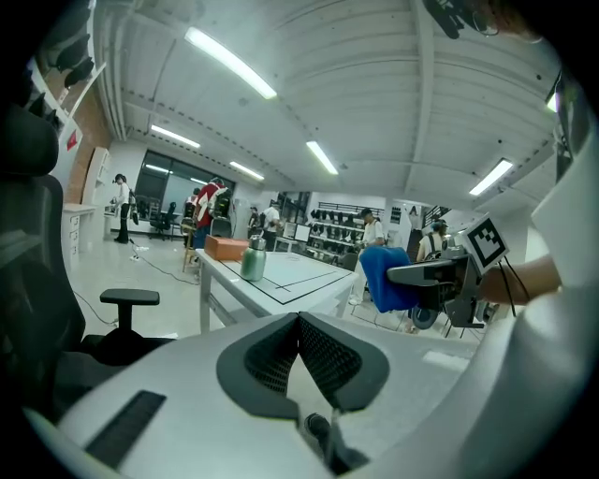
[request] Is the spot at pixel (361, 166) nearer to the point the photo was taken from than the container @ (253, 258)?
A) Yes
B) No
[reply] B)
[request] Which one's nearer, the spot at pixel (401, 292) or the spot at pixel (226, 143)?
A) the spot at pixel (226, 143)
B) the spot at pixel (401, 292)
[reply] B)
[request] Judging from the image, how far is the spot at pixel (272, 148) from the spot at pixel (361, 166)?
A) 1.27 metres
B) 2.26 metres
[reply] B)
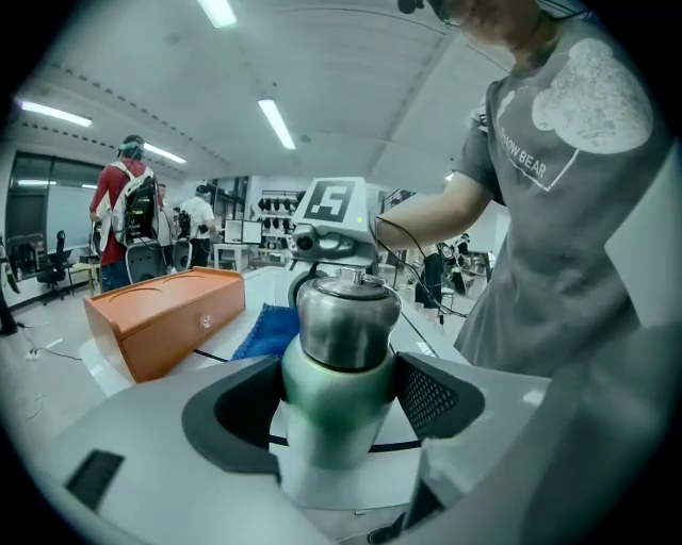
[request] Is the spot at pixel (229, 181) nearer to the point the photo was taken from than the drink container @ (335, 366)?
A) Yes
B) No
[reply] B)
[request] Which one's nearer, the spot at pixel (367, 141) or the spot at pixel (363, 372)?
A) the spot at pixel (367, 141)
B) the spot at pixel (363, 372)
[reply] B)
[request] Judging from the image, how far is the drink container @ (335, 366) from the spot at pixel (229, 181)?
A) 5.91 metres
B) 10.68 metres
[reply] A)
